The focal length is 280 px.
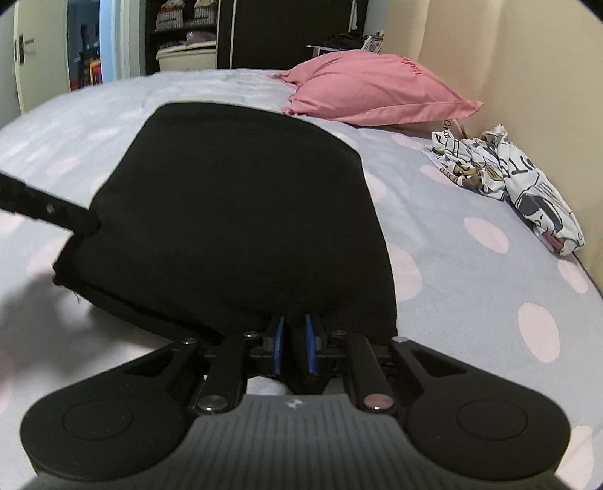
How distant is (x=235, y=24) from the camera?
1.590m

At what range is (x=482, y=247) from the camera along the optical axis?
0.283 metres

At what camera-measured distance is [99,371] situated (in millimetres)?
147

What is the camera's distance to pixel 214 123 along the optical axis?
21.8 cm

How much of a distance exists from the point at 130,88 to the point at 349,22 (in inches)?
67.54

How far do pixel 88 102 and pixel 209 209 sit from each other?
1.023 metres

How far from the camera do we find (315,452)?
0.042 metres

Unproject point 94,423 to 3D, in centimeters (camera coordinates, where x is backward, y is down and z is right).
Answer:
(-4.0, 3.6, -4.3)

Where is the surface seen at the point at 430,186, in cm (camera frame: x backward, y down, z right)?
(-37.5, -10.0, 19.7)

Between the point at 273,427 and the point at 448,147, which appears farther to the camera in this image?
the point at 448,147

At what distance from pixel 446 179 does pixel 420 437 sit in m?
0.453

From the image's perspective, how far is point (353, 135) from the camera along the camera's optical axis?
489mm

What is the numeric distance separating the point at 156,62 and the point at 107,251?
262.9 cm

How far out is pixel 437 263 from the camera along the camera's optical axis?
256 millimetres

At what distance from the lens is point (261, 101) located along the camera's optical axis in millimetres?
649

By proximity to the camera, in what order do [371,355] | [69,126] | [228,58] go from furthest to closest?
[228,58] → [69,126] → [371,355]

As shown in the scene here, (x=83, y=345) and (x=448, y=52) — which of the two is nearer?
(x=83, y=345)
